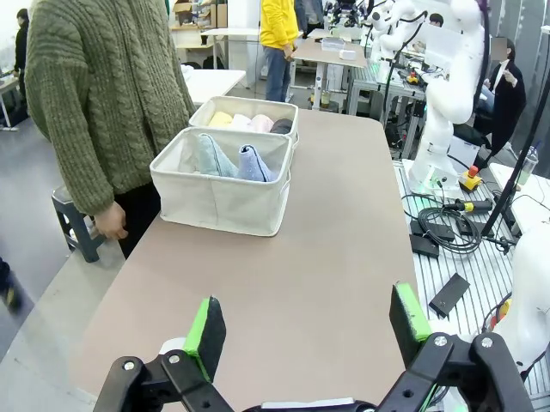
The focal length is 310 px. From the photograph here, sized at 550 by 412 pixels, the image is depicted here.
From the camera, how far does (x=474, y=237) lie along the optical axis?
874 mm

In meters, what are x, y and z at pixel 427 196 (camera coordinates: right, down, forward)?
(0.564, -0.052, 1.052)

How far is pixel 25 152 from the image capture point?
2.763 metres

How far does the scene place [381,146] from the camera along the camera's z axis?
3.361ft

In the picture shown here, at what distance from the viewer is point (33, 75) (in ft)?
1.415

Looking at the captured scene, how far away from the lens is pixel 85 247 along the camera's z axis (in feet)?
5.186

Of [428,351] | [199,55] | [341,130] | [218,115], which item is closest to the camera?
[428,351]

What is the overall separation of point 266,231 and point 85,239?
1399mm

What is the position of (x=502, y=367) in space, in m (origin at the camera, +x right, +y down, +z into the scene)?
(0.070, 0.049, 0.068)

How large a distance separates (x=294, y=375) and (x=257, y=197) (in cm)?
33.2

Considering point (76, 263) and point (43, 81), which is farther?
point (76, 263)

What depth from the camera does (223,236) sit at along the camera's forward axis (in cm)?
66.5

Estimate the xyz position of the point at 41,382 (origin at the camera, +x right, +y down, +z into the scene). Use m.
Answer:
(-1.122, 0.832, 1.027)

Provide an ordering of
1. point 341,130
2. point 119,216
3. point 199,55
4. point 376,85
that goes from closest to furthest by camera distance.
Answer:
point 119,216, point 341,130, point 376,85, point 199,55

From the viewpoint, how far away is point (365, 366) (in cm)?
44.9

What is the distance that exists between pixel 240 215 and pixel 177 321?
249 millimetres

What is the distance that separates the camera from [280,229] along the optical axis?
2.260 ft

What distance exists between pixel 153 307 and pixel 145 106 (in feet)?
1.490

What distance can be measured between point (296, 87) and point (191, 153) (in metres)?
3.456

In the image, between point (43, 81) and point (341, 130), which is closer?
point (43, 81)

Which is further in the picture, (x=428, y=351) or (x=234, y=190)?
(x=234, y=190)

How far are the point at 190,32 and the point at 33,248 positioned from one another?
11.214ft

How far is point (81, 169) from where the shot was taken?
0.542 meters
